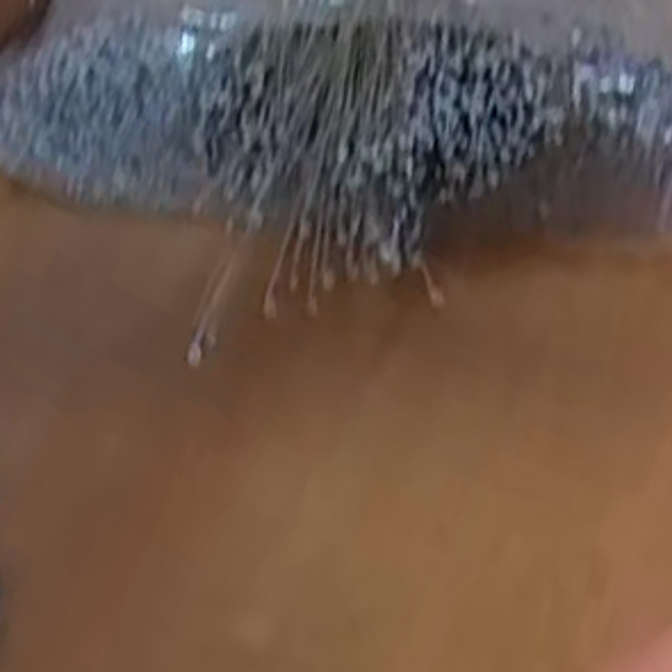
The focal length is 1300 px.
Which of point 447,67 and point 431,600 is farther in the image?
point 447,67

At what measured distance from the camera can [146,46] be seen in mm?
376

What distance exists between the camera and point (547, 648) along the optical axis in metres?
0.301

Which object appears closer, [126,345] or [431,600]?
[431,600]

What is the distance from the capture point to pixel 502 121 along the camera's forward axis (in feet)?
1.155

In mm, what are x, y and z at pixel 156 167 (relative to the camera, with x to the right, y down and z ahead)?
(-56, -52, 398)

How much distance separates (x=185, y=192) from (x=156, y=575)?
13.9 centimetres

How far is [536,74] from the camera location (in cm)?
34.9

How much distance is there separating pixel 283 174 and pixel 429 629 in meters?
0.134

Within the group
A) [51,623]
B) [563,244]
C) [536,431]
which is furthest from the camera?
[563,244]

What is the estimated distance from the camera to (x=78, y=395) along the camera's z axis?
0.345 metres

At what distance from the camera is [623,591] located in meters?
0.314

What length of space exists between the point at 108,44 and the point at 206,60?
0.031 meters

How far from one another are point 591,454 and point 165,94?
0.158 meters

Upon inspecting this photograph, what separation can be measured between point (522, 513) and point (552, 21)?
143 millimetres

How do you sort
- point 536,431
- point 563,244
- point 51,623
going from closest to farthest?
1. point 51,623
2. point 536,431
3. point 563,244

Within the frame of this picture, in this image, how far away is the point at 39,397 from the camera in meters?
0.348

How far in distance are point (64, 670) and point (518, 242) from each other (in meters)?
0.199

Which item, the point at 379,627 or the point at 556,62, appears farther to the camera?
the point at 556,62

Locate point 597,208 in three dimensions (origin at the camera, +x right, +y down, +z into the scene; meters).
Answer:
(0.081, -0.039, 0.408)

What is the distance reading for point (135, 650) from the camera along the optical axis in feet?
0.973

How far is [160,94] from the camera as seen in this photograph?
0.380 m

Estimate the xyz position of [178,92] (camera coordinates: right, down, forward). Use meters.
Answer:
(-0.046, -0.071, 0.378)
